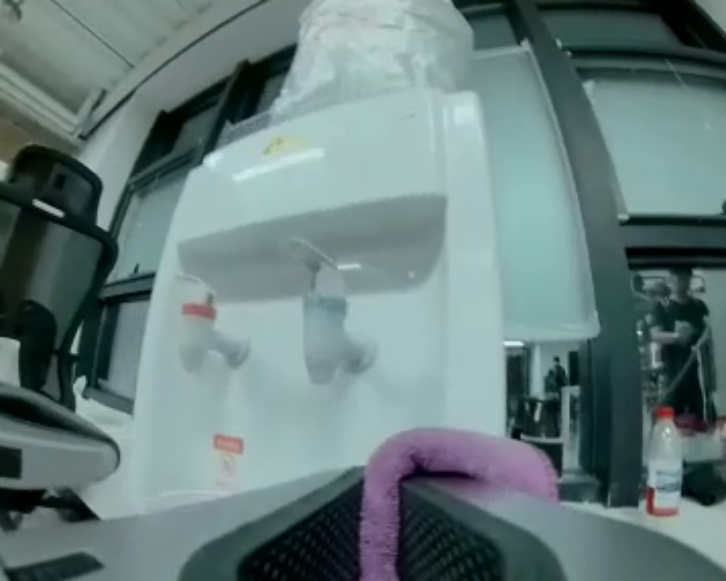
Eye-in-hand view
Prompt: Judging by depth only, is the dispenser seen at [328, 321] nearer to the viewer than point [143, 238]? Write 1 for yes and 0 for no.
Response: 1

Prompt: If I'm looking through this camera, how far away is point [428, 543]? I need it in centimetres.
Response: 7.1 centimetres

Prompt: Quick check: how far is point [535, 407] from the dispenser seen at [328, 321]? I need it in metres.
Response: 0.548 metres

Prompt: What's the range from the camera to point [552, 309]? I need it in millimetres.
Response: 721 millimetres

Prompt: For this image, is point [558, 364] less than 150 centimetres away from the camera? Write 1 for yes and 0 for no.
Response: 1

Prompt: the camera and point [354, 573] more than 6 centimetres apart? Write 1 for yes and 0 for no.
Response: 1

